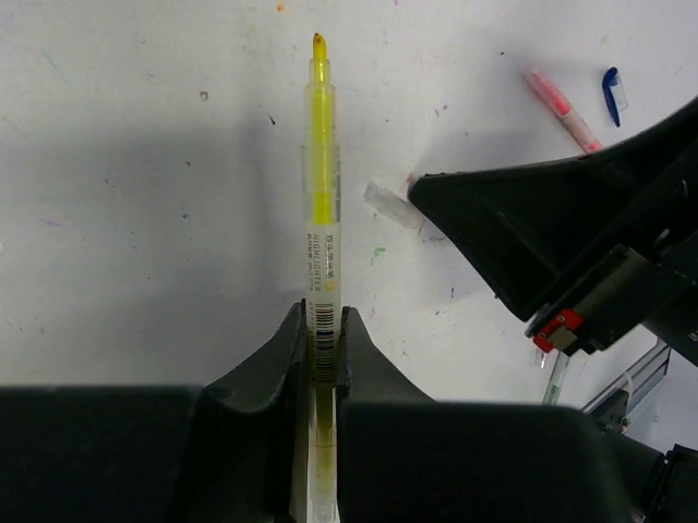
The straight-line distance between the surface at (x=562, y=195) and the surface at (x=146, y=397) is 16.5 cm.
The surface at (x=620, y=422) is at a depth of 49.7 cm.
Of the surface at (x=489, y=254) and the surface at (x=183, y=78), the more distant from the viewpoint is the surface at (x=489, y=254).
From the viewpoint of this photo, the surface at (x=256, y=503) is 6.6 cm away.
As the crow flies, the surface at (x=489, y=254) to the surface at (x=243, y=507) is 15.2 cm.
The z-distance from the camera to the surface at (x=562, y=195) is 16.2 cm.
